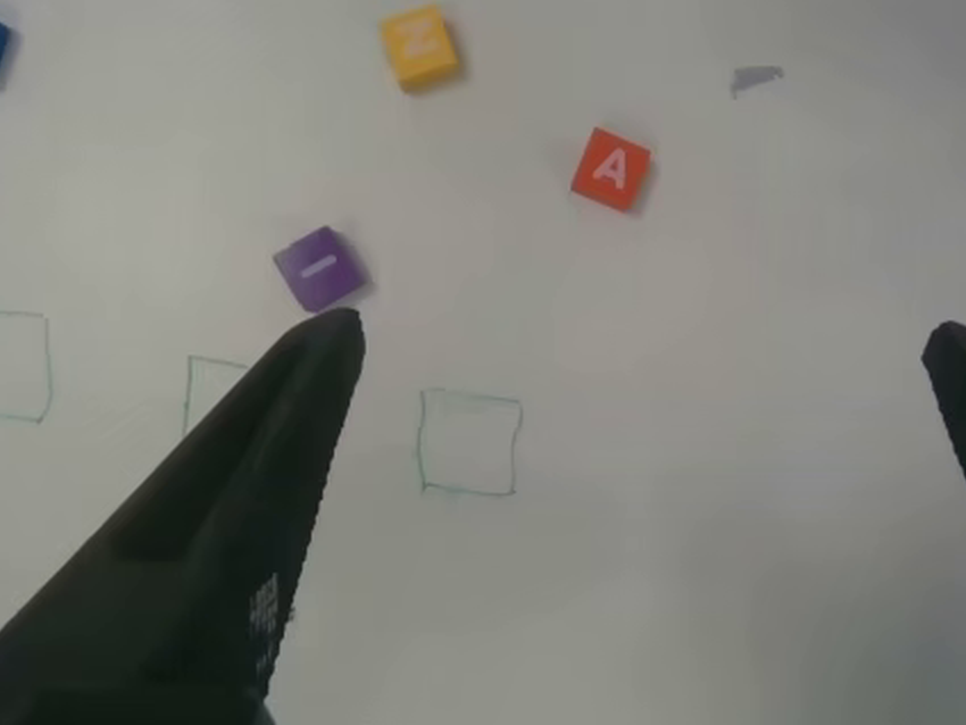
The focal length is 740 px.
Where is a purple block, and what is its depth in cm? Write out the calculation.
Position in the image: (321, 269)
Opposite edges: (290, 288), (348, 252)
Apparent size = sqrt((348 - 290)^2 + (288 - 252)^2) = 68 px
Physical size: about 3.1 cm
Depth = focal length * physical size / apparent size = 740 * 3.1 / 68 = 33.7 cm
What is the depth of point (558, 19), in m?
0.367
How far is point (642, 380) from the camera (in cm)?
37.2
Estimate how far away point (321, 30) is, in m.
0.356
